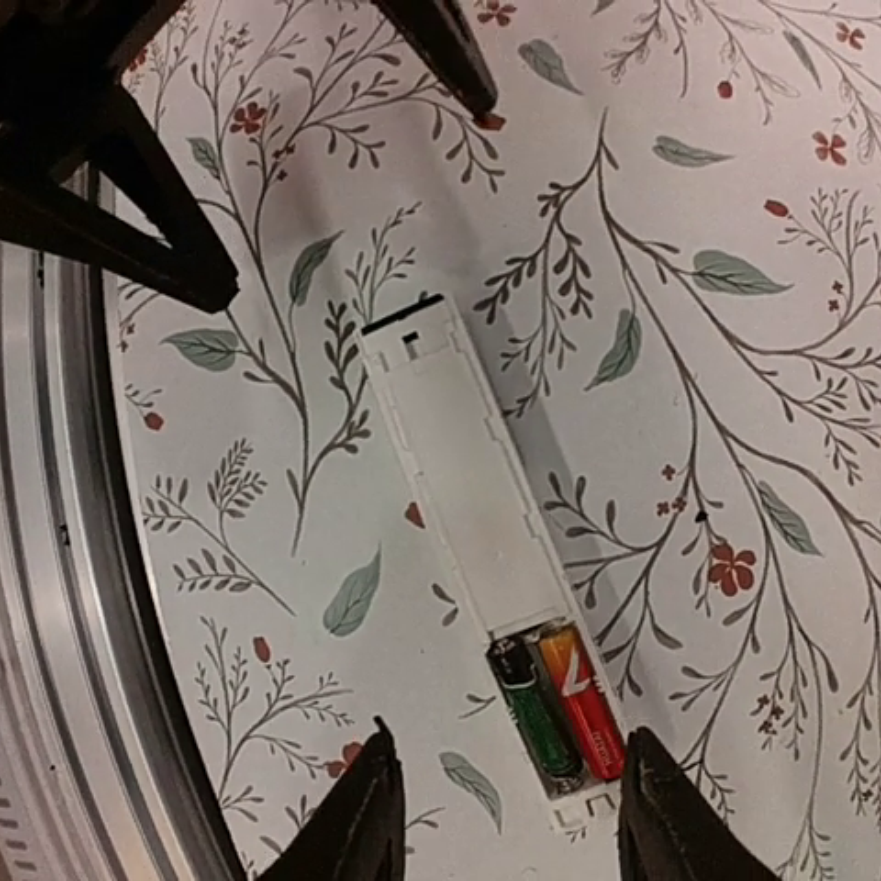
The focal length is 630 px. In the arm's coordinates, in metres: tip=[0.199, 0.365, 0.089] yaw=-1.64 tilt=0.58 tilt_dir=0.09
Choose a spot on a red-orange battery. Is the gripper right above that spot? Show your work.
Red-orange battery: at (562, 650)
Spot straight below the gripper: (534, 675)
Gap right in the picture ≈ 0.008 m
Gap up in the picture ≈ 0.006 m
Picture right, in the arm's axes = (cos(yaw), sin(yaw)) = (cos(-1.64), sin(-1.64)) = (-0.069, -0.998)
Picture up, in the arm's axes = (-sin(yaw), cos(yaw)) = (0.998, -0.069)
Move = gap right * picture right + gap up * picture up = 0.008 * (-0.069, -0.998) + 0.006 * (0.998, -0.069) = (0.005, -0.008) m
New position = tip + move = (0.199, 0.365) + (0.005, -0.008) = (0.204, 0.357) m
Distance to move = sqrt(0.005^2 + (-0.008)^2) = 0.009 m
Lined up (within 0.02 m)? 0.009 < 0.02, so yes
